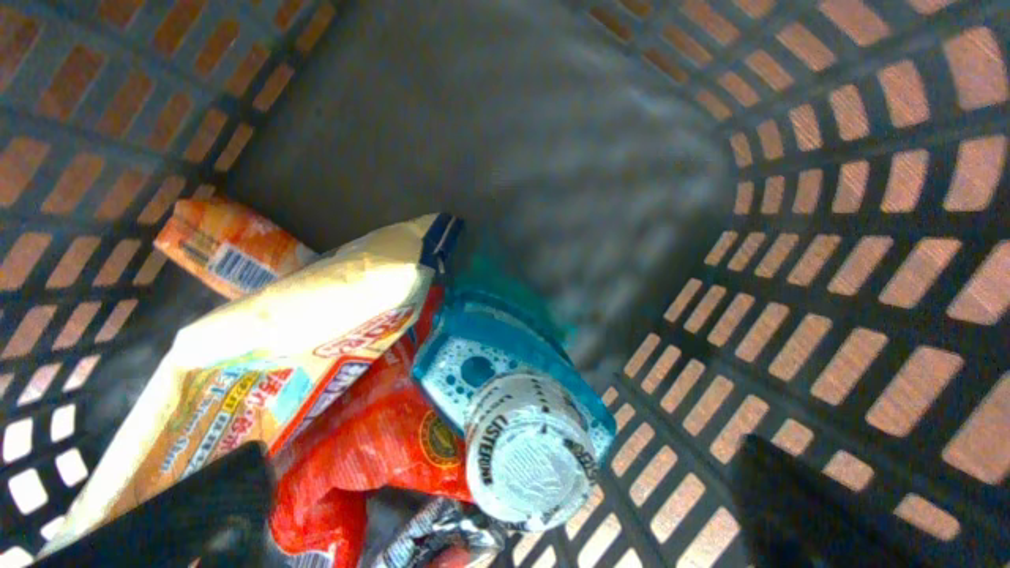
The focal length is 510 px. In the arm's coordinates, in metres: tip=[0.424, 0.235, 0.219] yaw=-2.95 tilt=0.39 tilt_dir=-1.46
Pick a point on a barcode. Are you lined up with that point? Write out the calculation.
Barcode: at (237, 267)
Where the gripper would land: (499, 422)
Gap right in the image ≈ -0.118 m
Gap up in the image ≈ 0.032 m
Image right, in the arm's axes = (cos(yaw), sin(yaw)) = (cos(-2.95), sin(-2.95)) = (-0.982, -0.190)
Image up, in the arm's axes = (-sin(yaw), cos(yaw)) = (0.190, -0.982)
Move = gap right × image right + gap up × image up = -0.118 × (-0.982, -0.190) + 0.032 × (0.190, -0.982) = (0.122, -0.009) m
New position = tip + move = (0.424, 0.235) + (0.122, -0.009) = (0.546, 0.226) m
Length of the move = √(0.122² + (-0.009)²) = 0.122 m
Lined up (within 0.02 m)? 0.122 ≥ 0.02, so no
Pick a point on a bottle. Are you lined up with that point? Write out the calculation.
Bottle: at (507, 388)
Where the gripper would land: (499, 422)
Gap right in the image ≈ 0.002 m
Gap up in the image ≈ 0.005 m
Image right, in the arm's axes = (cos(yaw), sin(yaw)) = (cos(-2.95), sin(-2.95)) = (-0.982, -0.190)
Image up, in the arm's axes = (-sin(yaw), cos(yaw)) = (0.190, -0.982)
Move = gap right × image right + gap up × image up = 0.002 × (-0.982, -0.190) + 0.005 × (0.190, -0.982) = (-0.001, -0.005) m
New position = tip + move = (0.424, 0.235) + (-0.001, -0.005) = (0.423, 0.230) m
Length of the move = √((-0.001)² + (-0.005)²) = 0.005 m
Lined up (within 0.02 m)? 0.005 < 0.02, so yes
